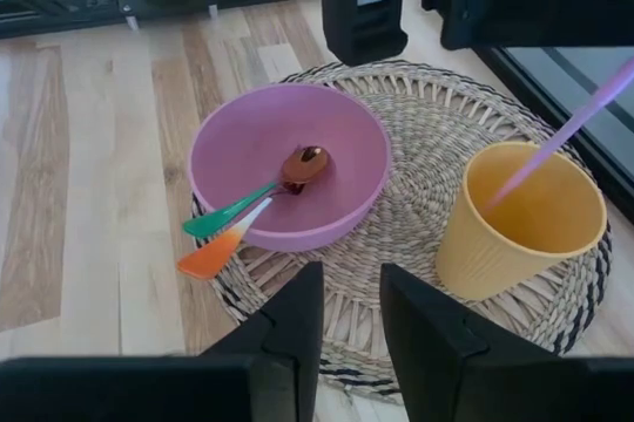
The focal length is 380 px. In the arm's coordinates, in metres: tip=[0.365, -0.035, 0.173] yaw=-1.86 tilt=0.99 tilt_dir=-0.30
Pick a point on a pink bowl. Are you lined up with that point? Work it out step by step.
Pink bowl: at (283, 117)
Spot straight below the gripper: (327, 398)
Error right in the picture ≈ -0.038 m
Error up in the picture ≈ 0.216 m
Picture right, in the arm's axes = (cos(yaw), sin(yaw)) = (cos(-1.86), sin(-1.86)) = (-0.285, -0.958)
Picture up, in the arm's axes = (-sin(yaw), cos(yaw)) = (0.958, -0.285)
Move = error right × picture right + error up × picture up = -0.038 × (-0.285, -0.958) + 0.216 × (0.958, -0.285) = (0.218, -0.025) m
Goal = tip + move = (0.365, -0.035) + (0.218, -0.025) = (0.583, -0.060) m
Length of the move = √(0.218² + (-0.025)²) = 0.219 m
Lined up (within 0.02 m)? 0.219 ≥ 0.02, so no
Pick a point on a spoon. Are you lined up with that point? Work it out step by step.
Spoon: at (304, 164)
Spot straight below the gripper: (327, 398)
Error right in the picture ≈ -0.018 m
Error up in the picture ≈ 0.181 m
Picture right, in the arm's axes = (cos(yaw), sin(yaw)) = (cos(-1.86), sin(-1.86)) = (-0.285, -0.958)
Picture up, in the arm's axes = (-sin(yaw), cos(yaw)) = (0.958, -0.285)
Move = error right × picture right + error up × picture up = -0.018 × (-0.285, -0.958) + 0.181 × (0.958, -0.285) = (0.179, -0.034) m
Goal = tip + move = (0.365, -0.035) + (0.179, -0.034) = (0.544, -0.069) m
Length of the move = √(0.179² + (-0.034)²) = 0.182 m
Lined up (within 0.02 m)? 0.182 ≥ 0.02, so no
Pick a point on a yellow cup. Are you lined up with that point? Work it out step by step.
Yellow cup: at (544, 226)
Spot straight below the gripper: (327, 398)
Error right in the picture ≈ 0.144 m
Error up in the picture ≈ 0.093 m
Picture right, in the arm's axes = (cos(yaw), sin(yaw)) = (cos(-1.86), sin(-1.86)) = (-0.285, -0.958)
Picture up, in the arm's axes = (-sin(yaw), cos(yaw)) = (0.958, -0.285)
Move = error right × picture right + error up × picture up = 0.144 × (-0.285, -0.958) + 0.093 × (0.958, -0.285) = (0.048, -0.164) m
Goal = tip + move = (0.365, -0.035) + (0.048, -0.164) = (0.413, -0.199) m
Length of the move = √(0.048² + (-0.164)²) = 0.171 m
Lined up (within 0.02 m)? 0.171 ≥ 0.02, so no
